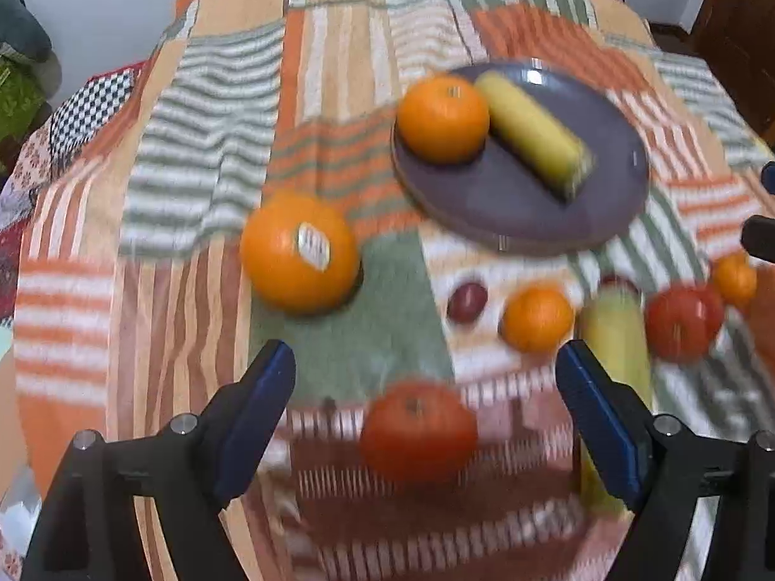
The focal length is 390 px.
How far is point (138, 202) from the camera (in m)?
0.220
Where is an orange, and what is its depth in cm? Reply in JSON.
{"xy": [441, 114], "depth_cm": 23.8}
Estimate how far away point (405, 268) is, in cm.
22.6
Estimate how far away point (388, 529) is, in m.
0.140
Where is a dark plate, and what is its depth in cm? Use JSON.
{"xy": [490, 200], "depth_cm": 25.2}
